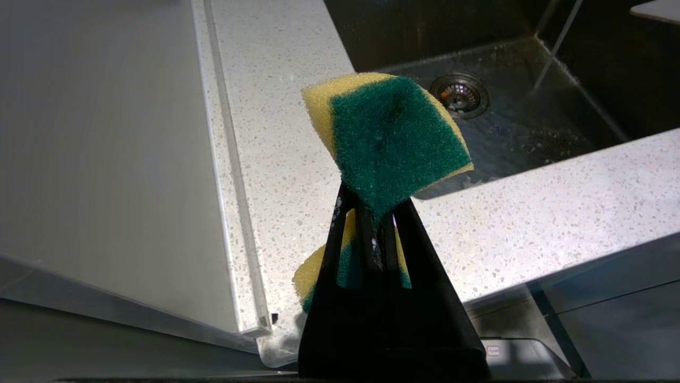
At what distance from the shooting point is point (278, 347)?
11.07 inches

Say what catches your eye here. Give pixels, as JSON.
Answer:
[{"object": "yellow sponge", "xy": [393, 140]}]

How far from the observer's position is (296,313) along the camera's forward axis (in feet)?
0.943
